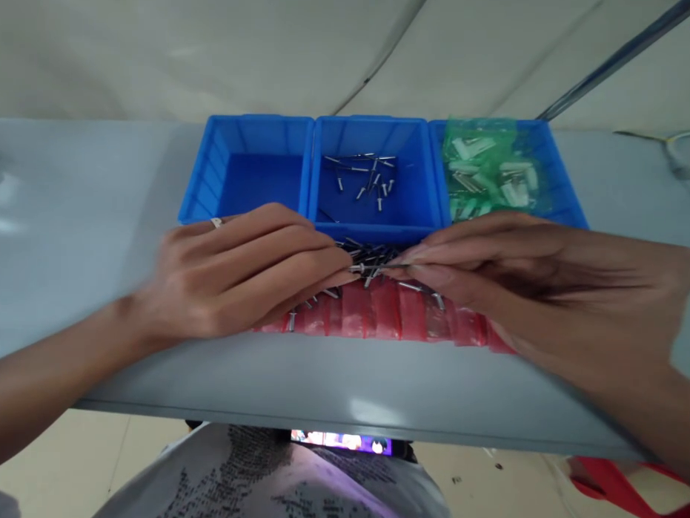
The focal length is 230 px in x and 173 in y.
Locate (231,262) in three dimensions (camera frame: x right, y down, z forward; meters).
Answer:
(-0.046, 0.002, 0.087)

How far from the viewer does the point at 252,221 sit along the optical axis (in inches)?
3.94

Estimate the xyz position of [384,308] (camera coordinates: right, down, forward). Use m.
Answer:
(0.029, 0.052, 0.195)

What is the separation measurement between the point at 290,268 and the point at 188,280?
41mm

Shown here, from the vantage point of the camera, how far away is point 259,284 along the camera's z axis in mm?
89

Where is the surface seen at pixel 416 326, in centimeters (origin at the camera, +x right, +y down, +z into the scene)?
(5.2, 6.8, 19.5)

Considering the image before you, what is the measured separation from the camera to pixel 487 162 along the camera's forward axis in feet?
0.728

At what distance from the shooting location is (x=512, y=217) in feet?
0.420

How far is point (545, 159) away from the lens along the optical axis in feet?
0.772

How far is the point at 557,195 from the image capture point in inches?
8.77

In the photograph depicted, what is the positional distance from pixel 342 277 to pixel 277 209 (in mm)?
52

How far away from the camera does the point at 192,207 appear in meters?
0.161

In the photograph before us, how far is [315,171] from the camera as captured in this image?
189mm

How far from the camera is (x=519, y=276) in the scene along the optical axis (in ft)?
0.510
